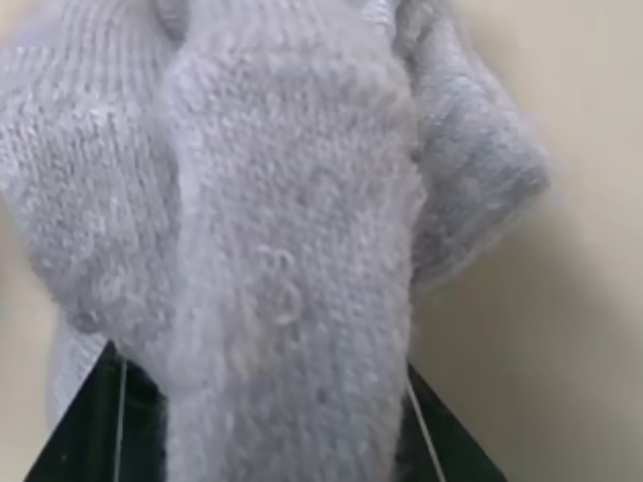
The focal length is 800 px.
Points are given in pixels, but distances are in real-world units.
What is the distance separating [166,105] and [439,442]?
0.035 meters

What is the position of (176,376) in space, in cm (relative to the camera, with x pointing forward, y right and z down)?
(6.0, -1.1, 1.0)

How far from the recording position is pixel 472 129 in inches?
3.68

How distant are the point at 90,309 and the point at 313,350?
21mm

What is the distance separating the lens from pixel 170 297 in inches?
2.54

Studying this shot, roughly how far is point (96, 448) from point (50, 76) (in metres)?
0.032

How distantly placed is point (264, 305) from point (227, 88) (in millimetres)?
16

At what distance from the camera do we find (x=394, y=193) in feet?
0.207

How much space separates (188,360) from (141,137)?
19mm

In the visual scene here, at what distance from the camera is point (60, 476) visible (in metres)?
0.062

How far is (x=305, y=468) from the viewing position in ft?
0.190

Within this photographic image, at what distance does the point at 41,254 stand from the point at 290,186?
0.024m

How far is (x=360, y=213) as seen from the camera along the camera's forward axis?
0.199ft

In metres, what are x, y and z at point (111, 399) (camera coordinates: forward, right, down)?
(0.065, -0.018, 0.013)

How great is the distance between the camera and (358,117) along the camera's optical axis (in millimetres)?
61

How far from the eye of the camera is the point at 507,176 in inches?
3.68

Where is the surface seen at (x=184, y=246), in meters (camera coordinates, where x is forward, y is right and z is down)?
(0.061, -0.011, 0.000)

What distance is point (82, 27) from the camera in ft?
0.239
